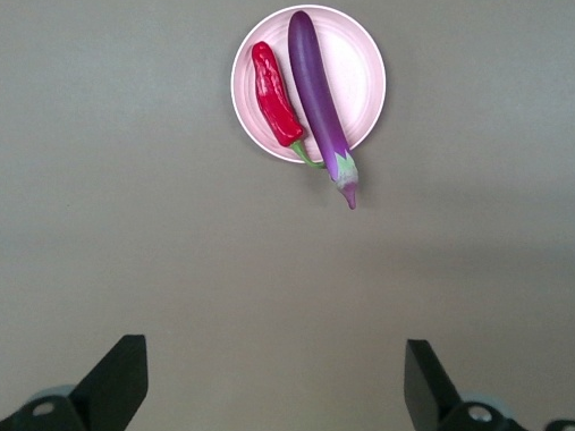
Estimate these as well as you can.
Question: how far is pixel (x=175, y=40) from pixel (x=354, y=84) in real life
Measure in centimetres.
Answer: 24.6 centimetres

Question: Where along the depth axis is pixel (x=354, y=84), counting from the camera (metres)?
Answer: The depth is 0.572 metres.

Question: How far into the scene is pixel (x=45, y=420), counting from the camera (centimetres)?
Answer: Close to 10.4 centimetres.

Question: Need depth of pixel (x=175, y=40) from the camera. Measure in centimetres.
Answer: Around 58.2 centimetres.

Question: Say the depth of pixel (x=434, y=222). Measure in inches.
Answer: I'd estimate 23.9 inches.

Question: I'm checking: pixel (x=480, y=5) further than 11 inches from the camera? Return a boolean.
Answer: true

